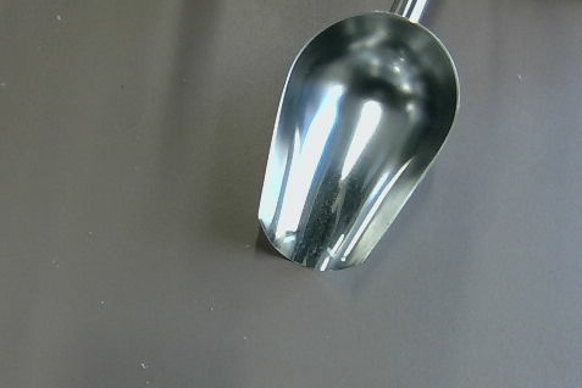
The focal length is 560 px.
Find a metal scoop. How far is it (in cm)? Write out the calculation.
Pixel: (369, 99)
Endpoints: (285, 88), (443, 141)
Size in pixels = √((443 - 285)² + (141 - 88)²) = 167 px
Actual size ≈ 9.5 cm
Depth = focal length · actual size / size in pixels = 560 · 9.5 / 167 = 31.9 cm
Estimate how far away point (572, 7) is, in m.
0.359
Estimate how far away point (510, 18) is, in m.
0.360
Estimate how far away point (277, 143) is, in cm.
32.7
